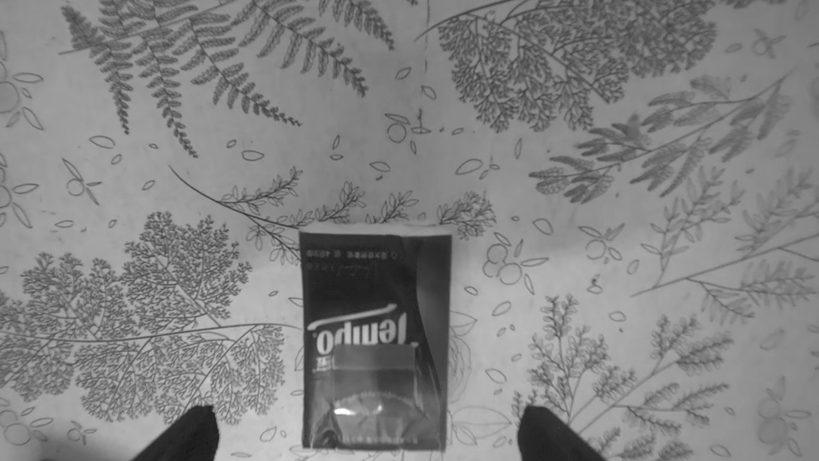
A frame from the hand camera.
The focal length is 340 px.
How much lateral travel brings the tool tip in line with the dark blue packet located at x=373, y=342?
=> 1 mm to the right
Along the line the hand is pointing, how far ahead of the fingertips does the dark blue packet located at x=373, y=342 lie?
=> 23 mm
